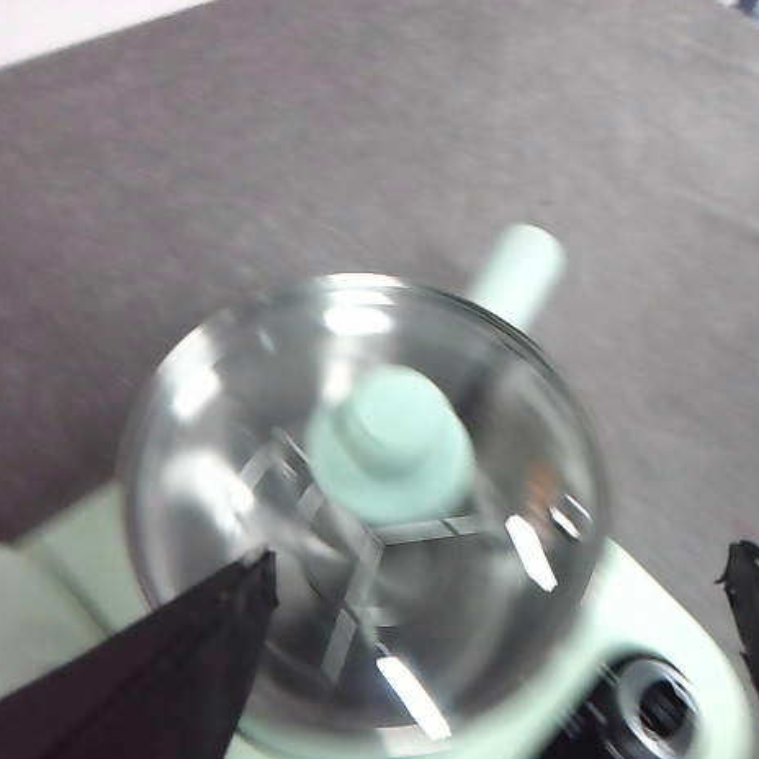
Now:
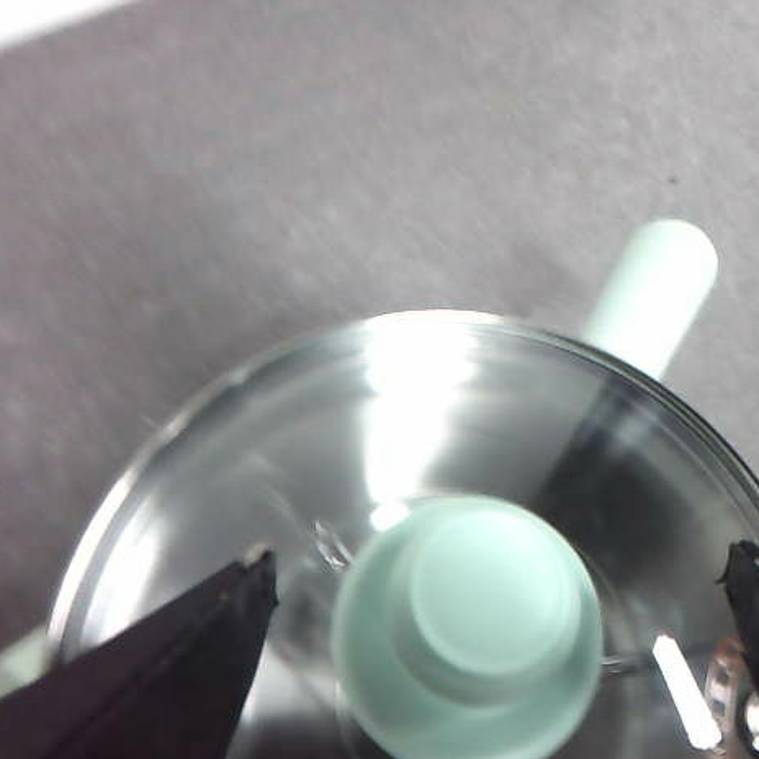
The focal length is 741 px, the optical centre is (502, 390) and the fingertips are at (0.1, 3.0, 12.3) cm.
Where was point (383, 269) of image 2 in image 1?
[311, 264]
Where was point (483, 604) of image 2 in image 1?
[402, 418]
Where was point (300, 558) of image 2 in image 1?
[270, 456]
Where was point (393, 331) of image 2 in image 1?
[337, 290]
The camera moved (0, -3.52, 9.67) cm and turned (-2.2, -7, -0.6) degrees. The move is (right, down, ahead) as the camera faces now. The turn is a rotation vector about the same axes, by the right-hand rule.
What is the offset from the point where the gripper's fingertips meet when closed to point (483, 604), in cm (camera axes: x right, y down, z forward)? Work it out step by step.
Same point in image 1: (402, 418)
Lens distortion: small
Corrected for the turn = (402, 418) rotated by (2.2, 7, 0.6) degrees = (493, 389)
Shift in y = 389 - 604 = -215 px
Pixels from centre = 389 - 390 = -1 px
Depth = (focal length · move down - pixels from centre · move ahead) / shift = (741 · (-3.52) - (-1) · 9.67) / (-215) = (-2608.32 - (-9.67)) / (-215) = -2598.65 / (-215) = 12.1 cm
Right of the camera = (x - centre x) · depth / focal length = (483 - 502) · 12.1 / 741 = -0.3 cm
Down from the camera = (y - centre y) · depth / focal length = (604 - 390) · 12.1 / 741 = 3.5 cm
Offset = (right, down, depth) - fingertips = (-0.3, 3.5, 12.1) - (0.1, 3.0, 12.3) = (-0.4, 0.5, -0.2) cm
Between the fingers? yes
